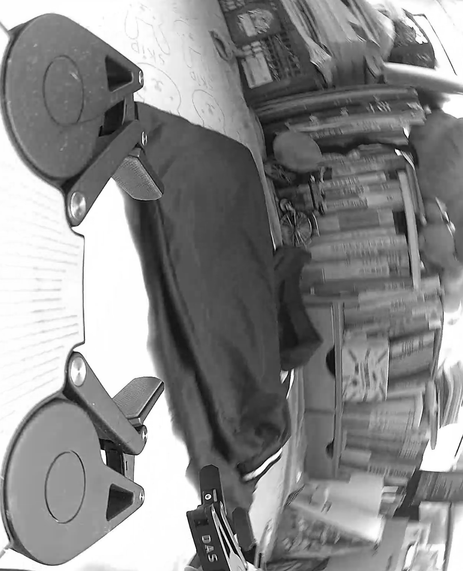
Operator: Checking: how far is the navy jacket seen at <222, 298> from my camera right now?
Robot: 0.267 m
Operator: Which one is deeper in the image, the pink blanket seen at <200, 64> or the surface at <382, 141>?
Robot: The surface at <382, 141>
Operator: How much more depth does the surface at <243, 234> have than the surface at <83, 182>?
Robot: 0.242 m
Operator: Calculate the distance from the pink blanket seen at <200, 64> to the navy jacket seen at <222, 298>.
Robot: 0.307 m
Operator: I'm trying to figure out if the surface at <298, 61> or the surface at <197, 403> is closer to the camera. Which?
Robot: The surface at <197, 403>
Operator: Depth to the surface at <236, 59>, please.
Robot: 0.378 m
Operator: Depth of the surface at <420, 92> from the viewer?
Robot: 0.288 m
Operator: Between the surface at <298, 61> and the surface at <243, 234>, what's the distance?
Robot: 0.325 m
